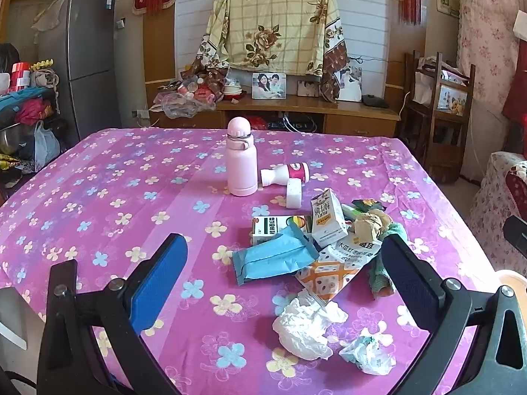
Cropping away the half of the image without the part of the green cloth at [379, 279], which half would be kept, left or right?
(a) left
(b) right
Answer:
(b)
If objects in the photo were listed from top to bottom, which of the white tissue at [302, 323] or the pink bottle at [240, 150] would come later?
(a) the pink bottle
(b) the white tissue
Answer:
(b)
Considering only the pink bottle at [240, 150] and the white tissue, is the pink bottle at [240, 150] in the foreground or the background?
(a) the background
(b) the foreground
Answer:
(a)
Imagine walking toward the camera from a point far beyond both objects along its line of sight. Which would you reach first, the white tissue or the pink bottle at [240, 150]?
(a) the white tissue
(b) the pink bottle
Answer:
(b)
